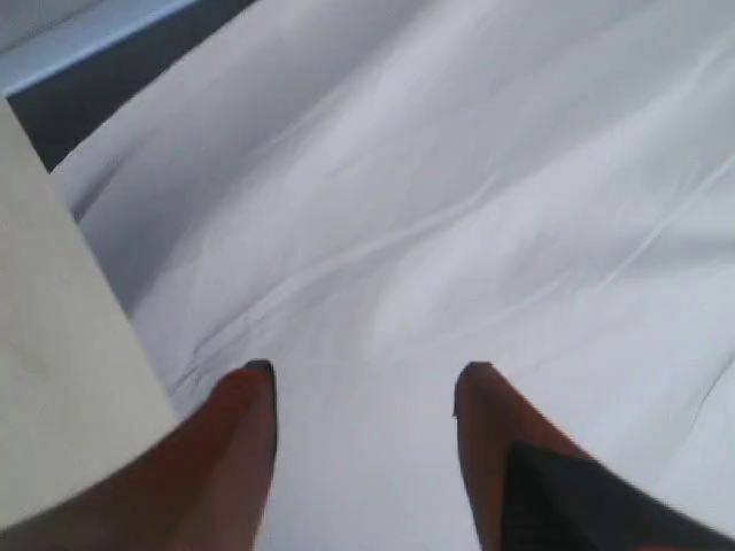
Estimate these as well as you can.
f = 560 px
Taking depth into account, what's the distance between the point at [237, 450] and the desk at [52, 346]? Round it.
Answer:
Around 51 cm, point to point.
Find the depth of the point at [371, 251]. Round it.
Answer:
Close to 82 cm.
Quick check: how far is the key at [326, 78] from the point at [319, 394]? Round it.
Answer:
I can't see the key here.
